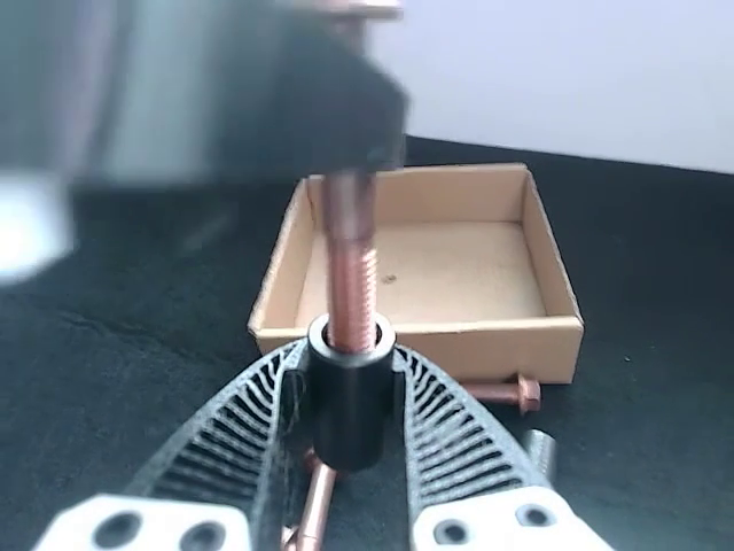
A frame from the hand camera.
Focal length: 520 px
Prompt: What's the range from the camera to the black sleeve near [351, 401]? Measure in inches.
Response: 4.6

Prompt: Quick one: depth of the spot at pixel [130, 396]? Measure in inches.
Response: 11.2

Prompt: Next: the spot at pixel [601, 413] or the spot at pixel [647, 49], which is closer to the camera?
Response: spot at pixel [601, 413]

